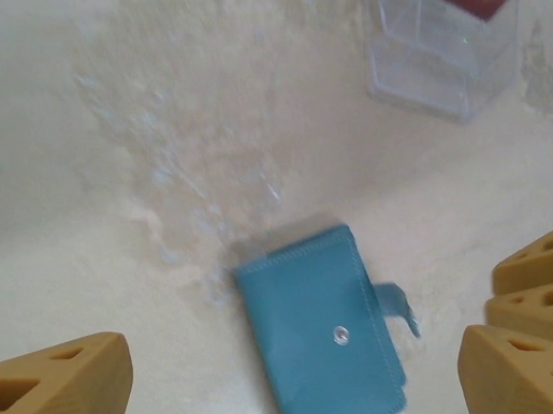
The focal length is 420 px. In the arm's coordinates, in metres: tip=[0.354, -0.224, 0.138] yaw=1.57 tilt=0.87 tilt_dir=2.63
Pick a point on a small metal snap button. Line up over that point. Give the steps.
Small metal snap button: at (340, 336)
Where the gripper would land: (160, 328)
Error right in the picture: about 0.092 m
Error up in the picture: about -0.004 m
Picture right, in the arm's axes = (cos(yaw), sin(yaw)) = (cos(1.57), sin(1.57)) = (0.001, 1.000)
Picture up, in the arm's axes = (-sin(yaw), cos(yaw)) = (-1.000, 0.001)
Move = error right * picture right + error up * picture up = 0.092 * (0.001, 1.000) + (-0.004) * (-1.000, 0.001) = (0.004, 0.092) m
Goal = tip + move = (0.354, -0.224) + (0.004, 0.092) = (0.358, -0.132) m
Length of the move = sqrt(0.004^2 + 0.092^2) = 0.092 m
Lined up to begin with (within 0.02 m)? 0.092 >= 0.02, so no
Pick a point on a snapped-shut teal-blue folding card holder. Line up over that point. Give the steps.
Snapped-shut teal-blue folding card holder: at (317, 309)
Where the gripper would land: (160, 328)
Error right in the picture: about 0.077 m
Error up in the picture: about 0.010 m
Picture right, in the arm's axes = (cos(yaw), sin(yaw)) = (cos(1.57), sin(1.57)) = (0.001, 1.000)
Picture up, in the arm's axes = (-sin(yaw), cos(yaw)) = (-1.000, 0.001)
Move = error right * picture right + error up * picture up = 0.077 * (0.001, 1.000) + 0.010 * (-1.000, 0.001) = (-0.010, 0.077) m
Goal = tip + move = (0.354, -0.224) + (-0.010, 0.077) = (0.344, -0.147) m
Length of the move = sqrt((-0.010)^2 + 0.077^2) = 0.078 m
Lined up to begin with (within 0.02 m)? 0.078 >= 0.02, so no
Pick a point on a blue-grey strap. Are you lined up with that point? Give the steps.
Blue-grey strap: at (391, 296)
Where the gripper would land: (160, 328)
Error right in the picture: about 0.126 m
Error up in the picture: about 0.017 m
Picture right, in the arm's axes = (cos(yaw), sin(yaw)) = (cos(1.57), sin(1.57)) = (0.001, 1.000)
Picture up, in the arm's axes = (-sin(yaw), cos(yaw)) = (-1.000, 0.001)
Move = error right * picture right + error up * picture up = 0.126 * (0.001, 1.000) + 0.017 * (-1.000, 0.001) = (-0.017, 0.126) m
Goal = tip + move = (0.354, -0.224) + (-0.017, 0.126) = (0.337, -0.098) m
Length of the move = sqrt((-0.017)^2 + 0.126^2) = 0.127 m
Lined up (within 0.02 m)? 0.127 >= 0.02, so no
